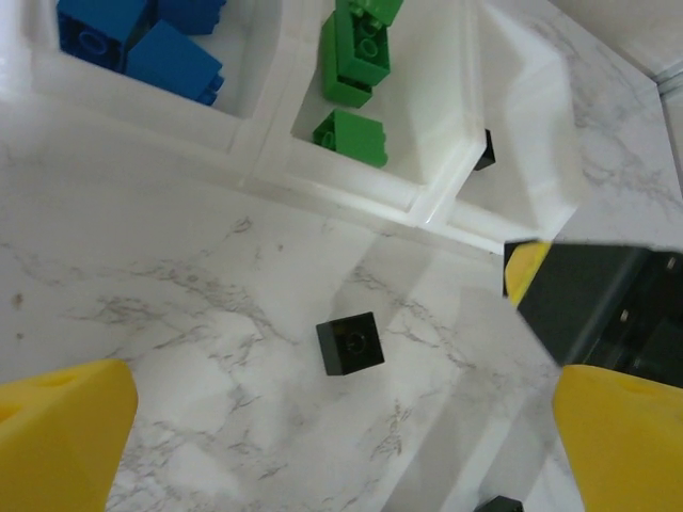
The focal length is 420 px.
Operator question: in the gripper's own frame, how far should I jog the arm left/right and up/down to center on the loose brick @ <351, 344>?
0.1 in right / 3.8 in down
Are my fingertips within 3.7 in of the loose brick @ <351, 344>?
no
